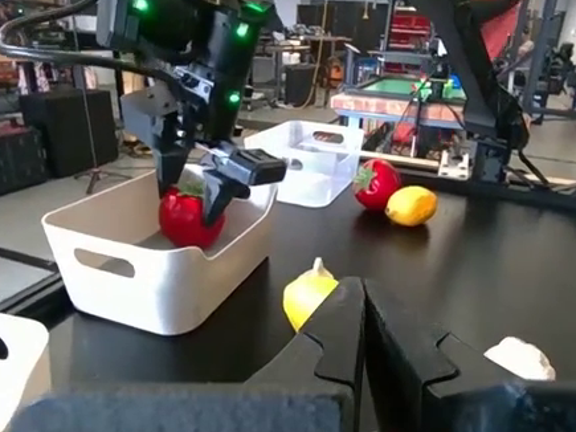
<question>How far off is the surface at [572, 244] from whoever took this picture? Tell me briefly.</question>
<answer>The distance between the lens and the surface at [572, 244] is 51.3 cm.</answer>
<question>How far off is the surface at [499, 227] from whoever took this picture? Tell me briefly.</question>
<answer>The distance between the lens and the surface at [499, 227] is 55.7 cm.</answer>
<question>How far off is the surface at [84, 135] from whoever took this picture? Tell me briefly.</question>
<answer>The distance between the lens and the surface at [84, 135] is 327.0 cm.</answer>
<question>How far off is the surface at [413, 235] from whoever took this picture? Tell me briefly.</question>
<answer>The distance between the lens and the surface at [413, 235] is 53.1 cm.</answer>
